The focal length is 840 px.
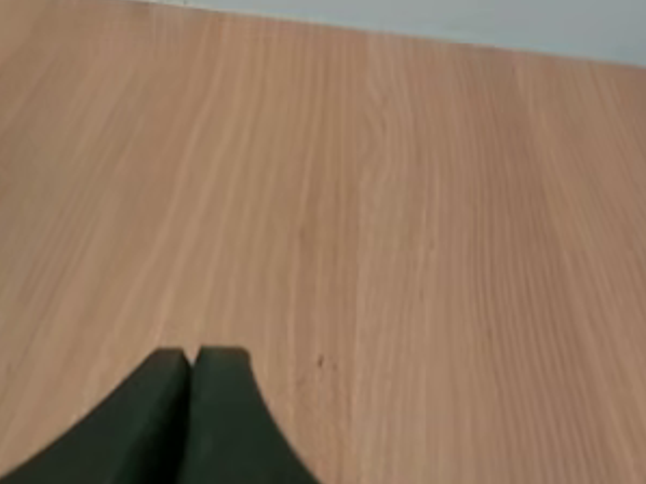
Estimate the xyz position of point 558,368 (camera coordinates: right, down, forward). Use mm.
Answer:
(82, 43, 300)

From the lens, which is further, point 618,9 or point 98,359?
point 618,9

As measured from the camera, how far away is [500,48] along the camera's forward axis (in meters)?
0.480

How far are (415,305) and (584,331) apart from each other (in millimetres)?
63

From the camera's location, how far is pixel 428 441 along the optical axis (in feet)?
0.886

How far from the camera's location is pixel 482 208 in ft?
1.193

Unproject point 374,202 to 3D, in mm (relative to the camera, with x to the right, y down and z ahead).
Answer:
(22, -17, 358)

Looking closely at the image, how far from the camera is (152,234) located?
0.325 metres

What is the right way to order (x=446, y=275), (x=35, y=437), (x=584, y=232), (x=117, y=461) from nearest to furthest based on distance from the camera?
1. (x=117, y=461)
2. (x=35, y=437)
3. (x=446, y=275)
4. (x=584, y=232)

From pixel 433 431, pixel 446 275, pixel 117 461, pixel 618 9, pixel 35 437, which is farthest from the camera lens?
pixel 618 9

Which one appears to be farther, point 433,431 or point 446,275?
point 446,275

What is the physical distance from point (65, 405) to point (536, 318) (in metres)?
0.169

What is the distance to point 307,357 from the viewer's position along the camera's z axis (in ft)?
0.949

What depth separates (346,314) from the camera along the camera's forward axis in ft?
1.005

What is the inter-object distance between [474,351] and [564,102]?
0.642ft

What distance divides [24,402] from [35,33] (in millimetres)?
240

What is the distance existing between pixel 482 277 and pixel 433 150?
0.279ft

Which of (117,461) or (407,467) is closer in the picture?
(117,461)

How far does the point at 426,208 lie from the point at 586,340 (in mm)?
85

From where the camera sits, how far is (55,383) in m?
0.267

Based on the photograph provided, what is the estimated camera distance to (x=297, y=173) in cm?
36.6

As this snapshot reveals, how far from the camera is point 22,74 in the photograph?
39.9cm

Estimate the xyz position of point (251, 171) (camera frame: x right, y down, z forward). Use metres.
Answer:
(-0.031, -0.031, 0.363)
